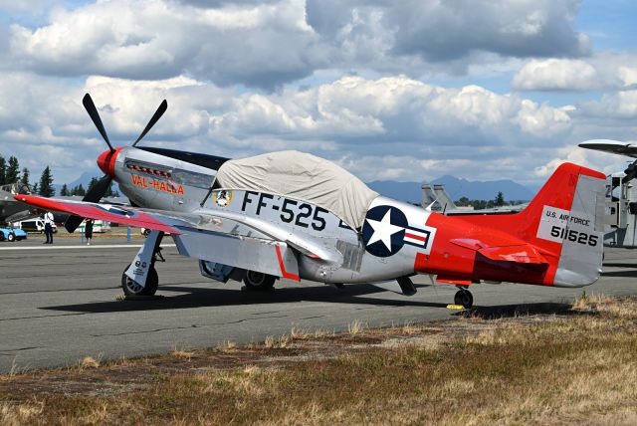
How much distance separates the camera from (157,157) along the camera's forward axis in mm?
20609

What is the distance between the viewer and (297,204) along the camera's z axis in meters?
18.8

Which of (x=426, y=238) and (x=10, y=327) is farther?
(x=426, y=238)

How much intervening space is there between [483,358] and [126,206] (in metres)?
11.0

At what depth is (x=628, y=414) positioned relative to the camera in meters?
8.00

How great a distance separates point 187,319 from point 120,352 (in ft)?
13.8

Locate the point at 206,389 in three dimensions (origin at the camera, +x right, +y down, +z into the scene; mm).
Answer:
(-1199, 1892, 9250)

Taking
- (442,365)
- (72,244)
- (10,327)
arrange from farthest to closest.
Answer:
(72,244) > (10,327) > (442,365)

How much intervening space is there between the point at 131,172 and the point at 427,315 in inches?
322

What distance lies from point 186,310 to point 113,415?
9.87m

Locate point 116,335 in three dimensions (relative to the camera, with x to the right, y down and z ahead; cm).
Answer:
(-321, 196, 1375)

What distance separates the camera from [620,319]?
16.8m

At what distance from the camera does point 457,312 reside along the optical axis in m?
17.8

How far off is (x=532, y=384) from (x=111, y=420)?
4667 millimetres

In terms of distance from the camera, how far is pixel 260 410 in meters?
8.22

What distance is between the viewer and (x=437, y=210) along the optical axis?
6134 cm

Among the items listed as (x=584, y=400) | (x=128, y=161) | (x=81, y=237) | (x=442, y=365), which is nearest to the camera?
(x=584, y=400)

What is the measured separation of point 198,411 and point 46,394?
71.8 inches

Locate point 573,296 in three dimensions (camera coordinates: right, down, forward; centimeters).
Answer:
(670, 218, 2266)

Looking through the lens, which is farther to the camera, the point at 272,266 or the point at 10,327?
the point at 272,266

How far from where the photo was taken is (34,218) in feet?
257

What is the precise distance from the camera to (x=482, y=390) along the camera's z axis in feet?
30.7

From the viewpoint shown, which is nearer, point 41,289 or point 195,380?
point 195,380
